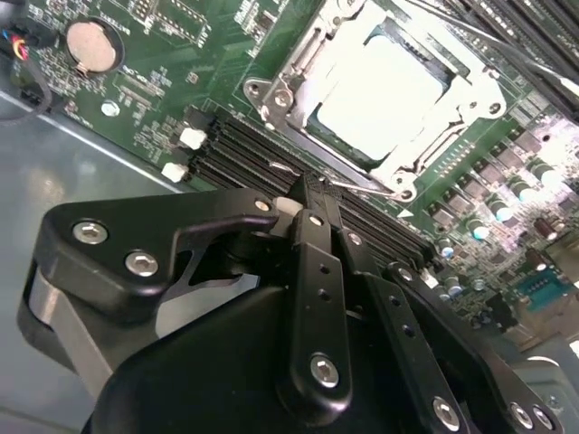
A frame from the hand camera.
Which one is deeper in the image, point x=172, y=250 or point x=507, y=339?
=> Between point x=507, y=339 and point x=172, y=250, the object deeper in the scene is point x=507, y=339.
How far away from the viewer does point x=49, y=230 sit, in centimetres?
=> The distance from the camera to point x=49, y=230 is 6.6 cm.
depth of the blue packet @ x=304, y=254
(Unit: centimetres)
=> I'd need a view that shows the blue packet, and this one doesn't.
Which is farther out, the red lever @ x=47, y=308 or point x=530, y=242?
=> This image doesn't seem to have a red lever in it.
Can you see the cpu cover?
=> yep
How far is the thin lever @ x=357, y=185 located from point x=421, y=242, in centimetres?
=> A string stretched from the thin lever @ x=357, y=185 to point x=421, y=242 would measure 5.2 cm.
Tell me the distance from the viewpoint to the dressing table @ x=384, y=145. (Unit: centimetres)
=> I don't see a dressing table.
